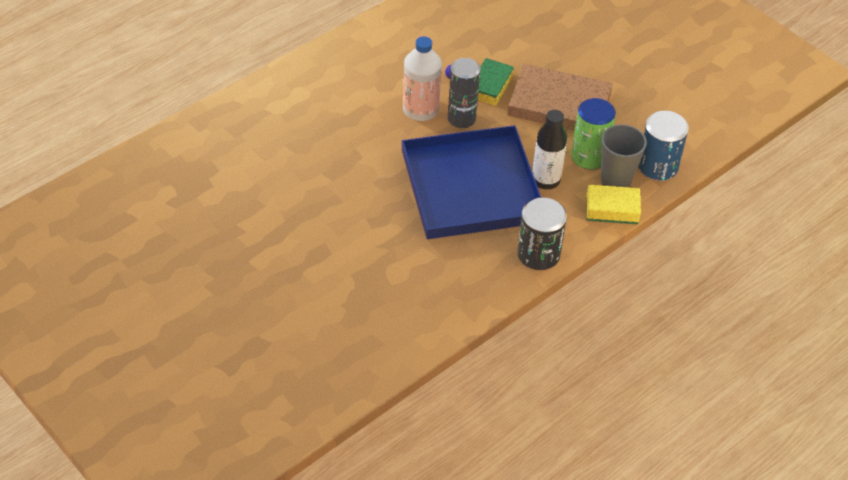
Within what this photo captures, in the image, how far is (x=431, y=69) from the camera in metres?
2.58

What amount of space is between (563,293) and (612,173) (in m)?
0.83

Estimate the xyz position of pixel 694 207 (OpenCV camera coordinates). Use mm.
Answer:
(657, -79, 3505)

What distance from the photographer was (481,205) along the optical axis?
2532 millimetres

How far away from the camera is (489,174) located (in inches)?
101.59

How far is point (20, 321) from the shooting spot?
234.1 cm

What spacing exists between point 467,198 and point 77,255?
26.64 inches

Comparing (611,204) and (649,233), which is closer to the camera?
(611,204)

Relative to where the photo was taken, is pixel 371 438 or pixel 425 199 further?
pixel 371 438

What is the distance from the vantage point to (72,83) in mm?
3713

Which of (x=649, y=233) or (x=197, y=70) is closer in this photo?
(x=649, y=233)

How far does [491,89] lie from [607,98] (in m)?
0.22

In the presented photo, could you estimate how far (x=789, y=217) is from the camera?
11.464 ft

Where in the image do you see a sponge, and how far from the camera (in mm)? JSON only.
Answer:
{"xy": [493, 80], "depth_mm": 2703}

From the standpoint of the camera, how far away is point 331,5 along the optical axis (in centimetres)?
394.1

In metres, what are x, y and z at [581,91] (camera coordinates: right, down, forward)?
(0.294, -0.277, 2.691)

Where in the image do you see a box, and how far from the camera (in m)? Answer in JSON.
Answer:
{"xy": [553, 93], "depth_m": 2.685}

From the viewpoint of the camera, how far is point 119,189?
2.53 m

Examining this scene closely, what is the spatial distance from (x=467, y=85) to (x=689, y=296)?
101.2 cm
